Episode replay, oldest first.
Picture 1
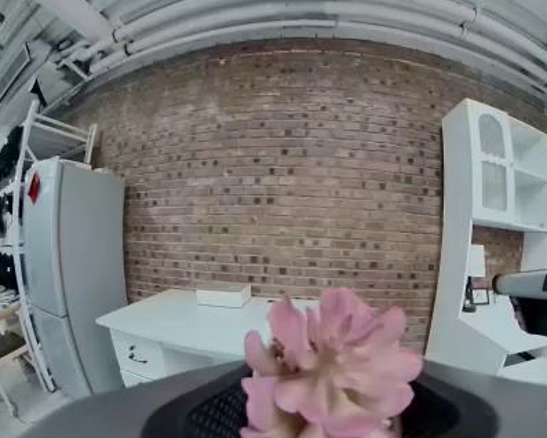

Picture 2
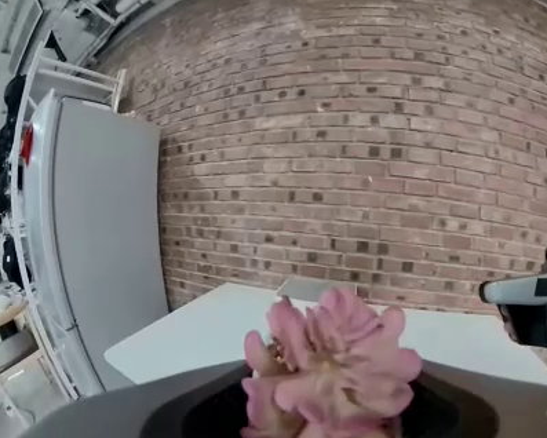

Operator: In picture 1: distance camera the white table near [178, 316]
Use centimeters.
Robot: 93.3
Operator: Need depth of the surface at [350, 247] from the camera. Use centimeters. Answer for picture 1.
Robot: 114.4
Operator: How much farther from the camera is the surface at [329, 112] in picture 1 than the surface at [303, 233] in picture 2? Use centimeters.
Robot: 42.7
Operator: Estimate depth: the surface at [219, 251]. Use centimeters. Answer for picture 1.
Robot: 132.0
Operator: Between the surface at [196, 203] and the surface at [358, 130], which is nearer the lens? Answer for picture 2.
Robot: surface at [358, 130]
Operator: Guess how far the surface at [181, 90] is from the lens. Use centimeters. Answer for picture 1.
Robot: 149.8
